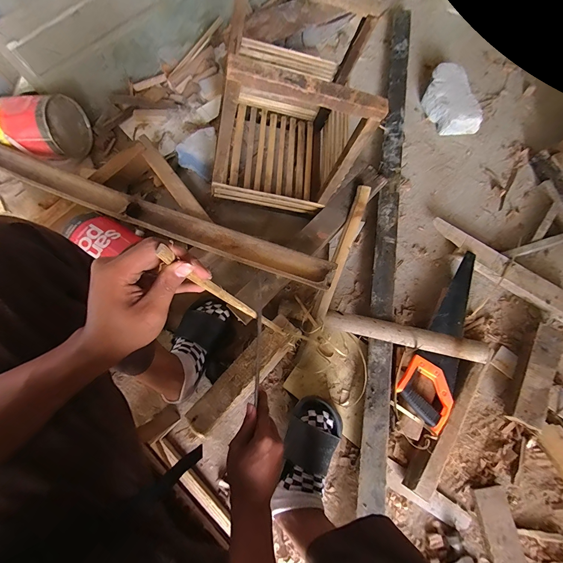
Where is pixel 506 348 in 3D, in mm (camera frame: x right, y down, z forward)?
(561, 168, 737)

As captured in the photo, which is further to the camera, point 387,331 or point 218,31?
point 218,31

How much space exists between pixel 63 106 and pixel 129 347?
0.830 meters

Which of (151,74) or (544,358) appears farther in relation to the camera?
(151,74)

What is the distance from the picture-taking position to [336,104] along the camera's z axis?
1.553 feet

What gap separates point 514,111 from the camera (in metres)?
0.912

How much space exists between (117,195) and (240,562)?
739 mm

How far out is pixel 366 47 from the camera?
0.987 m

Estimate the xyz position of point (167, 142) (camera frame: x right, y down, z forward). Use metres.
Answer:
(-0.343, -0.420, 0.892)

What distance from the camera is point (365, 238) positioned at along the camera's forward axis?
0.813 m

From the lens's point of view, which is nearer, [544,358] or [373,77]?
[544,358]

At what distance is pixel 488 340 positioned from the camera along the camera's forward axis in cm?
74.3

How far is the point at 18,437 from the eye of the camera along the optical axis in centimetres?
27.6

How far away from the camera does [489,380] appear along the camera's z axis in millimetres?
719

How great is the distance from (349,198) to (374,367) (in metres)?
0.414

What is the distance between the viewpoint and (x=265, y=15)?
95.2cm

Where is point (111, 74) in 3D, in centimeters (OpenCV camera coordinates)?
(-49.8, -60.7, 86.9)

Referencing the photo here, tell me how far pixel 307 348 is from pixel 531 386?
510 mm

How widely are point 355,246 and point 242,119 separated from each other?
471 millimetres

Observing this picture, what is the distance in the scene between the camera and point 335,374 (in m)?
0.710

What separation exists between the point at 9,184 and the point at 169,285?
0.910 m
